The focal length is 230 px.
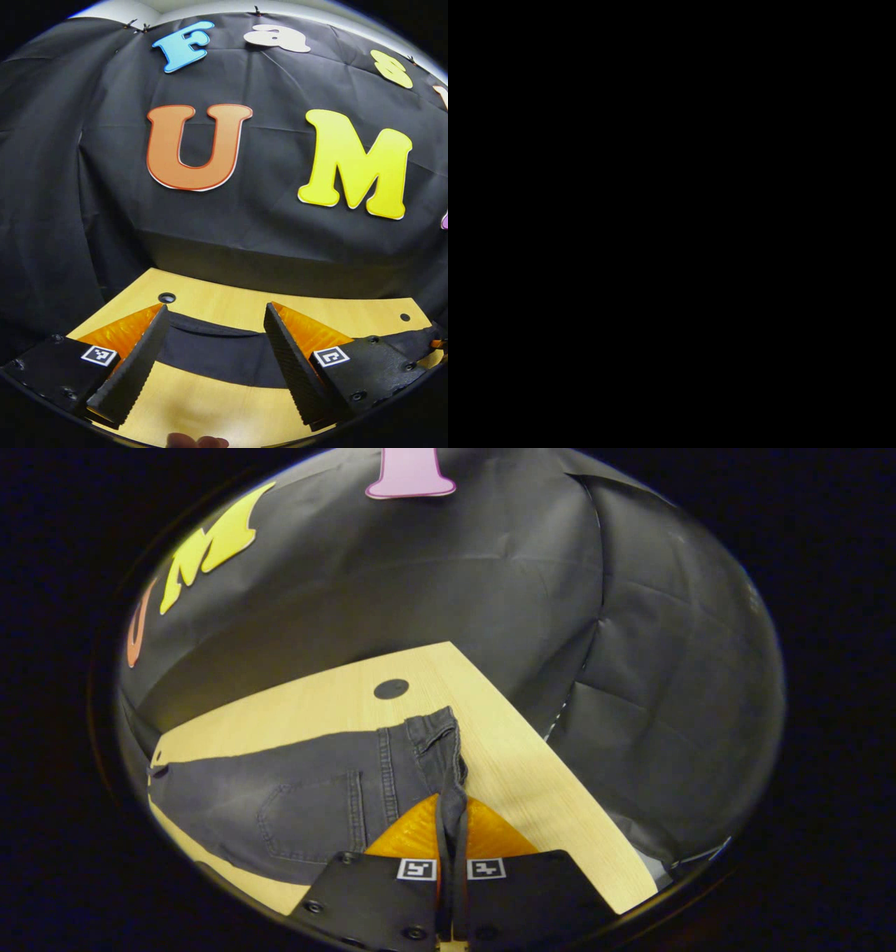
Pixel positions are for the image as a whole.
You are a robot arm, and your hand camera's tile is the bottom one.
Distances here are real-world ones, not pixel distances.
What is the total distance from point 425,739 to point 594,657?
48.9 cm

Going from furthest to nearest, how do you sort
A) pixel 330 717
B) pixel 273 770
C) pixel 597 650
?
1. pixel 597 650
2. pixel 330 717
3. pixel 273 770

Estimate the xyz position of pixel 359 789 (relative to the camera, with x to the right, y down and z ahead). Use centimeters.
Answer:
(-8.0, 8.4, 17.7)

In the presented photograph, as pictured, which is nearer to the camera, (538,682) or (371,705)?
(371,705)

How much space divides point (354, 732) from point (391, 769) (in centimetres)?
7.7

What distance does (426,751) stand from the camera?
207 mm

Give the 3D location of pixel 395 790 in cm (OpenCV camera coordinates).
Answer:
(-4.5, 8.2, 17.5)

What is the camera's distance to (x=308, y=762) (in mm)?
205

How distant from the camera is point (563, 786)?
0.517ft

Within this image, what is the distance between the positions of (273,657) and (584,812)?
1.727 feet

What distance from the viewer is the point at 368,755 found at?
8.32 inches

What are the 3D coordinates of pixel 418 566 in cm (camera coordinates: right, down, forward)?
(-5.3, -26.9, 31.4)

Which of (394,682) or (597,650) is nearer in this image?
(394,682)

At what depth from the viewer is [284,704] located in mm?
315

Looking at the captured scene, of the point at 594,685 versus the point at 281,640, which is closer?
the point at 281,640

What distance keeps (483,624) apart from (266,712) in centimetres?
45.0

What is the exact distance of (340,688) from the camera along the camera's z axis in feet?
1.094

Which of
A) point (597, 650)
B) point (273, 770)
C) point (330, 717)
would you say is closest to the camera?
point (273, 770)

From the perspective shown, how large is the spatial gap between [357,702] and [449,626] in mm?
243

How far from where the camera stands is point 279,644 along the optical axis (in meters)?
0.317

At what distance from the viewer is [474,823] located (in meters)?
0.106

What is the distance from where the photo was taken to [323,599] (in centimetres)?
29.7

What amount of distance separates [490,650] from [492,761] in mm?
311
